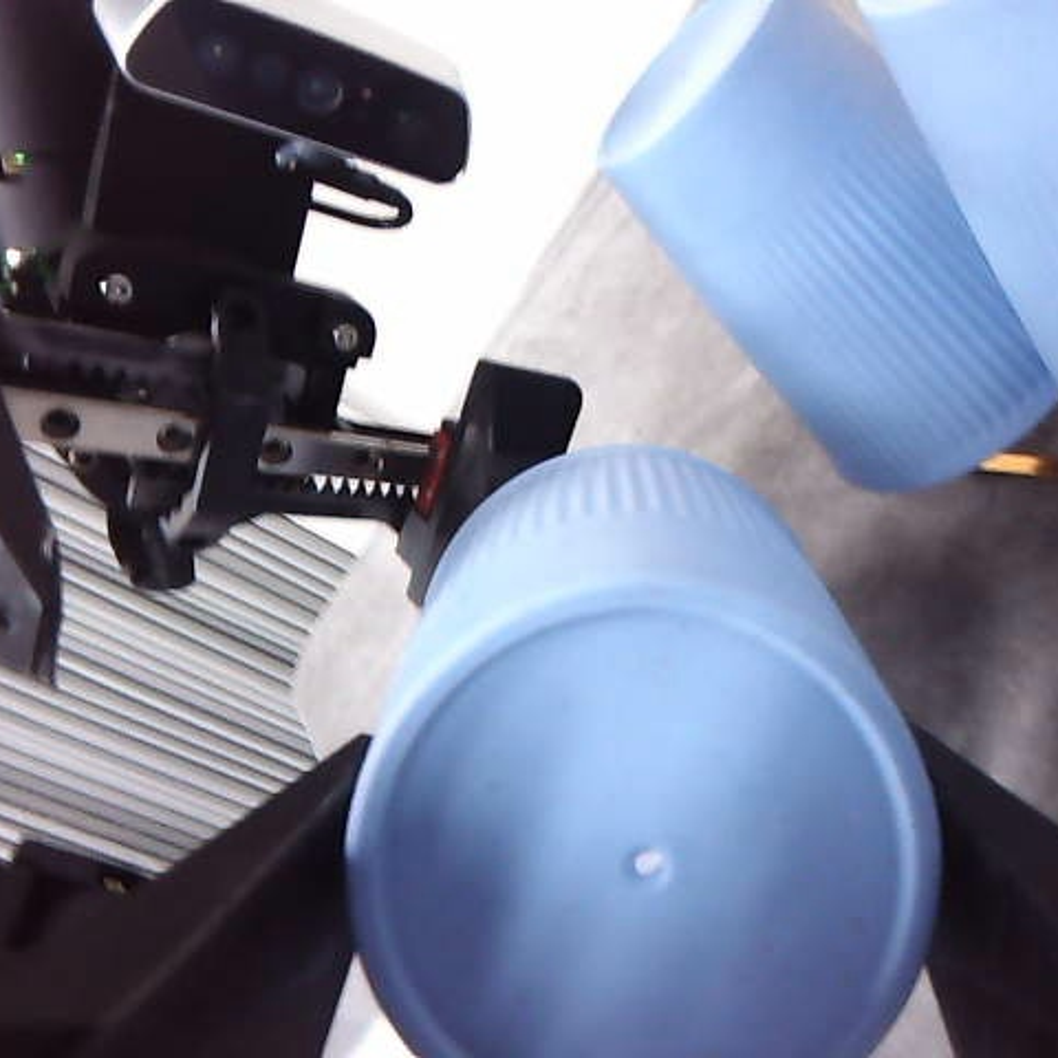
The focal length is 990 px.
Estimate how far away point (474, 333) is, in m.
0.884
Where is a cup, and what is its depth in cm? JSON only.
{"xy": [642, 836], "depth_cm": 9.4}
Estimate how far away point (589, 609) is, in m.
0.091
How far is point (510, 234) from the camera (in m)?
0.864
